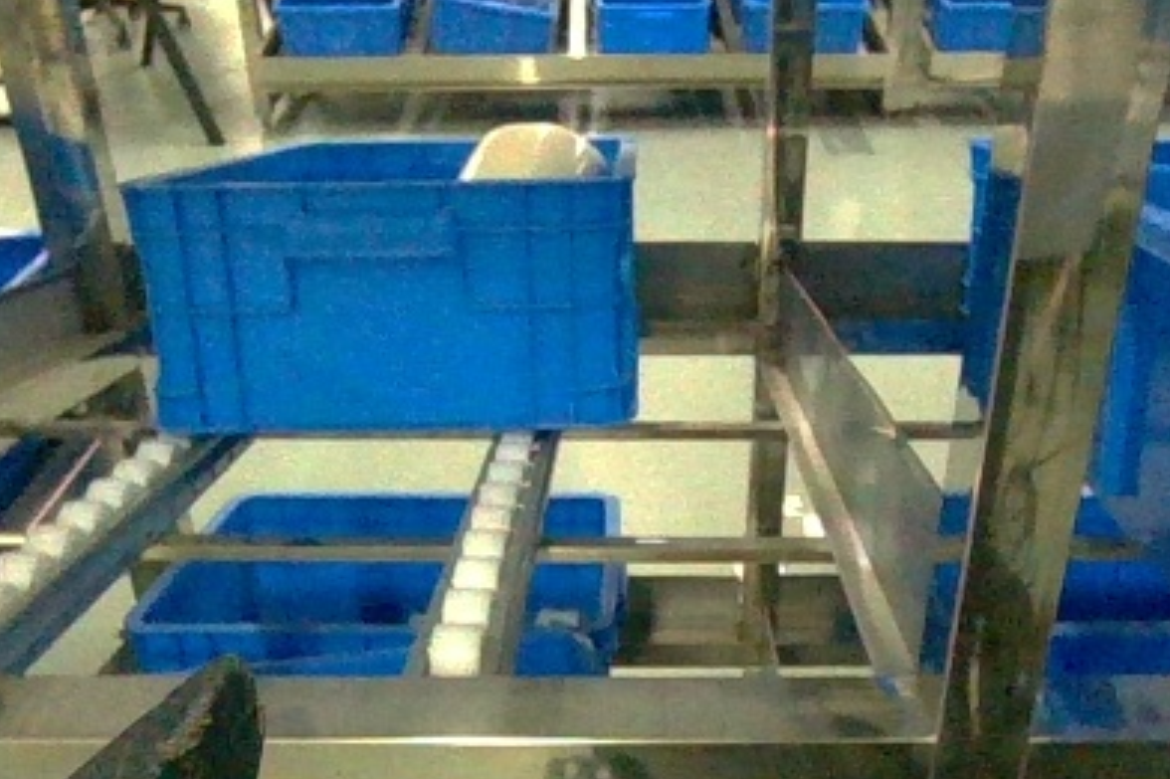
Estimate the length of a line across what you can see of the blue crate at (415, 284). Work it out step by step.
Actual size ~ 30.2 cm
Endpoints: (146, 290), (629, 280)
Size in pixels = sqrt((629 - 146)**2 + (290 - 280)**2) = 483 px
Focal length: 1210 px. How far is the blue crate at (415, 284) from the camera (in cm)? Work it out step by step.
Distance from the camera = focal length * actual size / size in pixels = 1210 * 30.2 / 483 = 75.7 cm
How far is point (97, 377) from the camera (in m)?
1.052
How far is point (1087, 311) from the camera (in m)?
0.384
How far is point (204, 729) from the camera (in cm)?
8.7
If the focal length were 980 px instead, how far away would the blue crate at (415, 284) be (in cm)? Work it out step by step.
Distance from the camera = focal length * actual size / size in pixels = 980 * 30.2 / 483 = 61.3 cm
